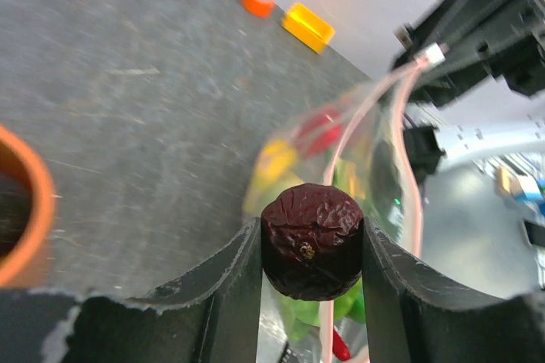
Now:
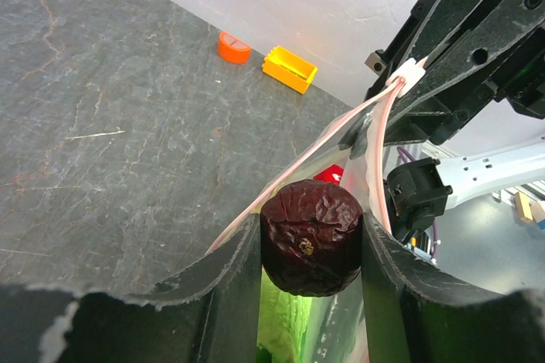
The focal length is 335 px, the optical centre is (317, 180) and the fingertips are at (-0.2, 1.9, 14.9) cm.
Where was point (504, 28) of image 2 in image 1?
[503, 29]
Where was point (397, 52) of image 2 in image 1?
[422, 30]
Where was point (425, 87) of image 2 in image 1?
[440, 66]
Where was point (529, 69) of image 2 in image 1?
[525, 57]
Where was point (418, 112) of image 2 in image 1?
[431, 84]
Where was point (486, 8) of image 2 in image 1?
[495, 11]
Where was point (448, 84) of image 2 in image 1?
[458, 67]
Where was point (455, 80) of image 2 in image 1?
[463, 65]
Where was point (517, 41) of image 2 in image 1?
[510, 40]
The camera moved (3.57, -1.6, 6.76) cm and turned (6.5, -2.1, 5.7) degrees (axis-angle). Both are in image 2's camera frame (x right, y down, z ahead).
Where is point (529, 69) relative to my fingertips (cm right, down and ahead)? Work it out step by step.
Match in image 1: (525, 57)
Lens distortion: small
Corrected for the turn = (525, 57) rotated by (-6.5, 2.1, -5.7) degrees = (523, 76)
Disparity in y = 76 - 69 = 7 px, too small to triangulate
Depth by eye ≈ 26.4 cm
Right of the camera ≈ 17.0 cm
Down from the camera ≈ -8.9 cm
From the fingertips = (right, down, depth) - fingertips = (17.0, -8.9, 26.4) - (-0.2, 1.9, 14.9) = (17.2, -10.8, 11.5) cm
Between the fingers? no
